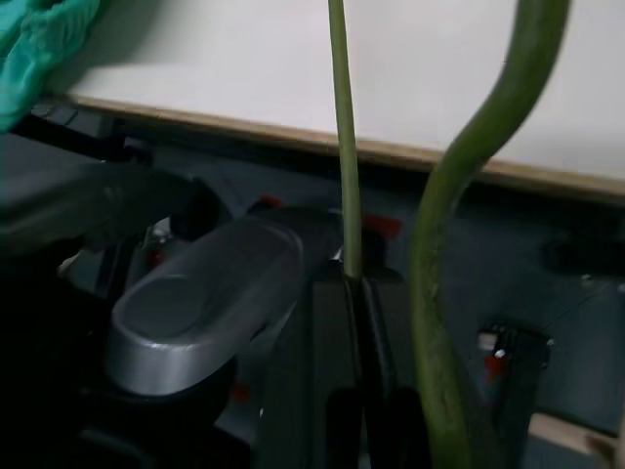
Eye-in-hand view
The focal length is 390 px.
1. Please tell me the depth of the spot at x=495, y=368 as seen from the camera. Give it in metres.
0.682
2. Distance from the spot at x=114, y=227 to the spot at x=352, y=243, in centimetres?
44.3
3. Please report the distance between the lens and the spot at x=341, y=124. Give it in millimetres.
92
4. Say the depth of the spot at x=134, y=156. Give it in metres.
0.972
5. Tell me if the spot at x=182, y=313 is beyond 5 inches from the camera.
yes
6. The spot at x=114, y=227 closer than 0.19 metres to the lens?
no
